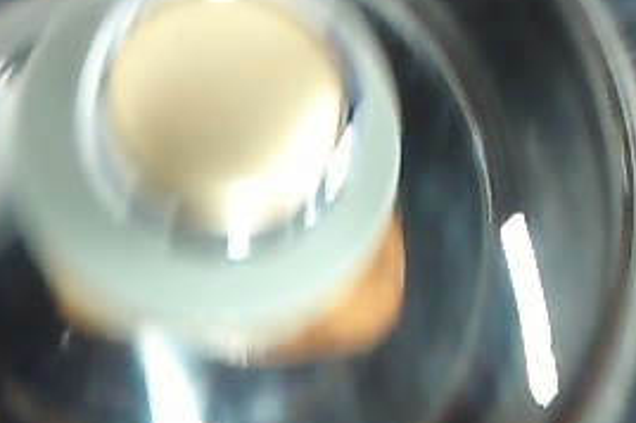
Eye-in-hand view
Find the true width of the lid knob at 219,158. I need it in meters.
=> Approximately 0.039 meters
